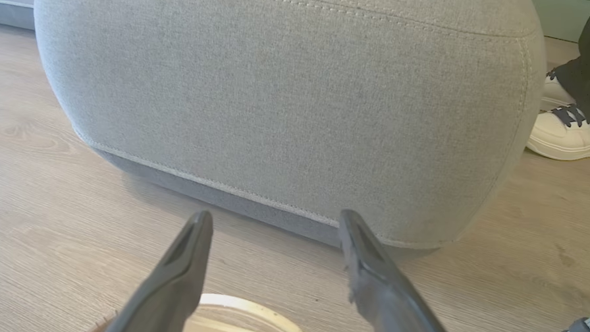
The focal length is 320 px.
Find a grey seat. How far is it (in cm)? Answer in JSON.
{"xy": [288, 99], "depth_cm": 29.6}
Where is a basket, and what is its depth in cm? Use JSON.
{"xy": [261, 313], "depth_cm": 23.9}
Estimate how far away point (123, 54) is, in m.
0.335
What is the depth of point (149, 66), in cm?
33.2
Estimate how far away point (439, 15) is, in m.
0.244
